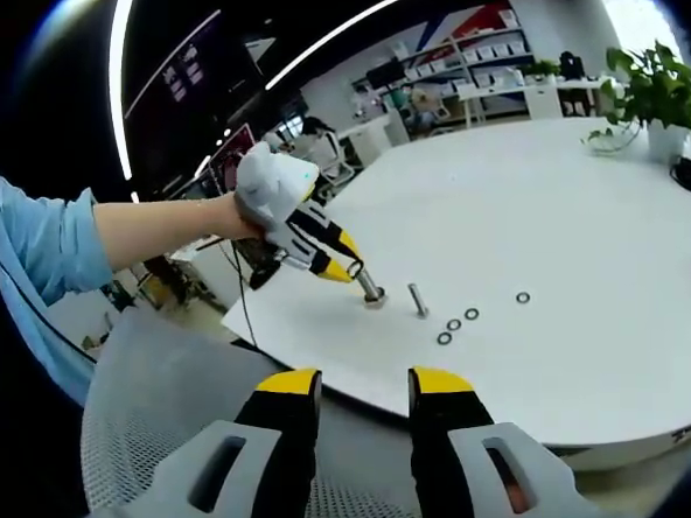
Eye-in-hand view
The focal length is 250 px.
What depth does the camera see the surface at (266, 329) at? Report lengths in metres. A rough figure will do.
0.48
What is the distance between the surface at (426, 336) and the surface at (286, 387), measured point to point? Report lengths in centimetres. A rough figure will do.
26
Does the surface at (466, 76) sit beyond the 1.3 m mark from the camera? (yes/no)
Yes.
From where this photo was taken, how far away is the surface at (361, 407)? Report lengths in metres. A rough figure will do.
0.26
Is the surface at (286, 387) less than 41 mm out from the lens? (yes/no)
No.
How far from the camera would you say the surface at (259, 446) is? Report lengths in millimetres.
49
